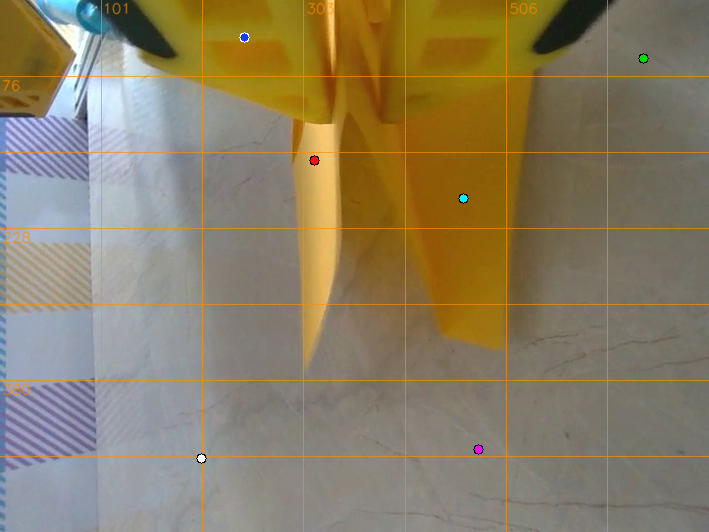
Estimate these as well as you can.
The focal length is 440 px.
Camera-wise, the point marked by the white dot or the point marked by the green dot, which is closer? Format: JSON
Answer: {"value": "point marked by the green dot"}
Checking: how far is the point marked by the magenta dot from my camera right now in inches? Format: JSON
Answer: {"value_in": 5}
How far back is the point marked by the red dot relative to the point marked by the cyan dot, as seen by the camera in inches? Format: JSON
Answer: {"value_in": 2}
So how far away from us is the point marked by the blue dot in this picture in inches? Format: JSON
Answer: {"value_in": 2}
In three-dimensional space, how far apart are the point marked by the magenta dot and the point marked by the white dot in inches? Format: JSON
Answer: {"value_in": 8}
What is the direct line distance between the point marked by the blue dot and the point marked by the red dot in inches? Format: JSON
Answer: {"value_in": 4}
